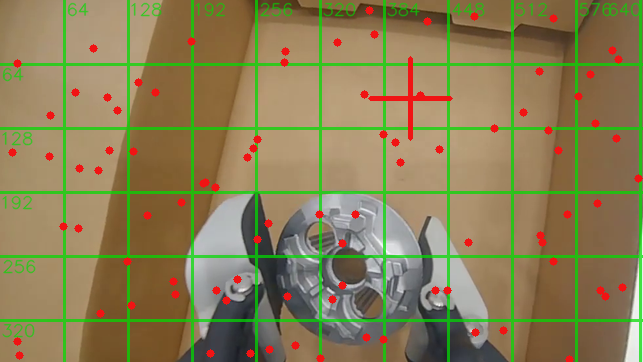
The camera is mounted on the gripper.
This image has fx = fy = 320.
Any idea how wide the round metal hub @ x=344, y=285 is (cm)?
5.4 cm
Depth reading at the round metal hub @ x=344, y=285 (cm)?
11.8 cm
